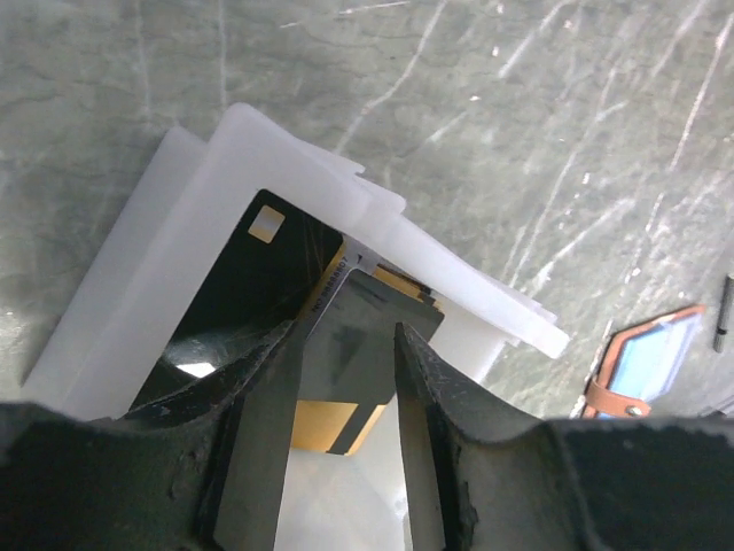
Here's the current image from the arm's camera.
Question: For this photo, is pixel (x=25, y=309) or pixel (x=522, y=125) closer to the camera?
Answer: Pixel (x=25, y=309).

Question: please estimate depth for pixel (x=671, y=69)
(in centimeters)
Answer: 26.6 cm.

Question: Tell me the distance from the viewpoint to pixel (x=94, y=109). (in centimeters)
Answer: 12.5 cm.

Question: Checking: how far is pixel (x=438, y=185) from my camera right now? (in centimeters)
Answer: 20.5 cm.

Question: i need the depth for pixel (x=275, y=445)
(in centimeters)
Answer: 10.9 cm.

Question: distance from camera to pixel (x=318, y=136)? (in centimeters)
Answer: 16.5 cm.

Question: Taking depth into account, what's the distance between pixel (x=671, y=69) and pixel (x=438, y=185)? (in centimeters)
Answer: 18.2 cm.

